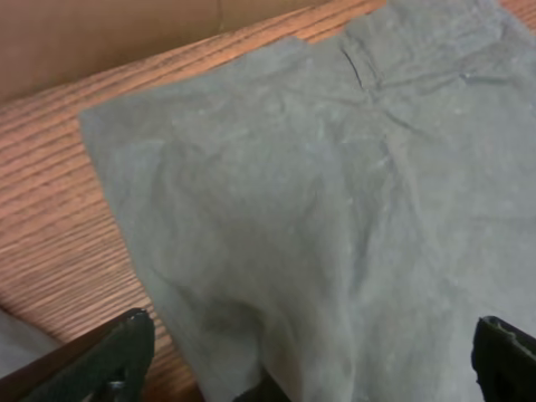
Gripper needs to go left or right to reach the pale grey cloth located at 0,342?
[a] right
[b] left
[b] left

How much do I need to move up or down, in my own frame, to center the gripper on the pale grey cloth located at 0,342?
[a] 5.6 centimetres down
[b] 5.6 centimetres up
[a] 5.6 centimetres down

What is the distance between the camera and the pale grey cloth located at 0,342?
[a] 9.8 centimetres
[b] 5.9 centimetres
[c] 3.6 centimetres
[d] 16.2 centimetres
[d] 16.2 centimetres

